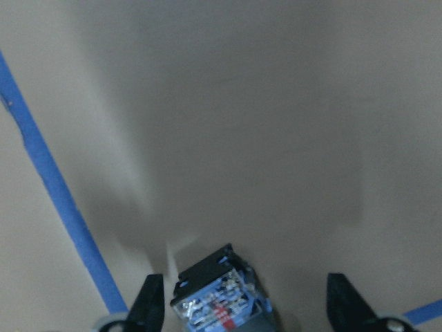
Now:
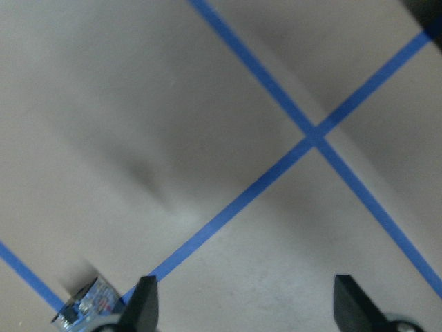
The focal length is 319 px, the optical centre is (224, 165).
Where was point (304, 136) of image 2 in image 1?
out of view
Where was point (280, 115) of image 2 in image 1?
out of view
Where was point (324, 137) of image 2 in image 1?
out of view
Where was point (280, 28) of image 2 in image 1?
out of view
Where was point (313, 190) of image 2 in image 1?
out of view
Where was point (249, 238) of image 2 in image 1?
out of view
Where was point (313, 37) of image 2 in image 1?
out of view
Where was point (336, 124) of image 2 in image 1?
out of view
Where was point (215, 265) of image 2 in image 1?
out of view
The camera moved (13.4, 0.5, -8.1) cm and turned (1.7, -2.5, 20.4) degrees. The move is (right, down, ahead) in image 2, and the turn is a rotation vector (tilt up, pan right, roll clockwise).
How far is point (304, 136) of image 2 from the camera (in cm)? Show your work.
In image 1: out of view, so can't triangulate
Estimated depth ≈ 24.4 cm
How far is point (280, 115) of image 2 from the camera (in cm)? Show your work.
In image 1: out of view, so can't triangulate
Estimated depth ≈ 24.1 cm
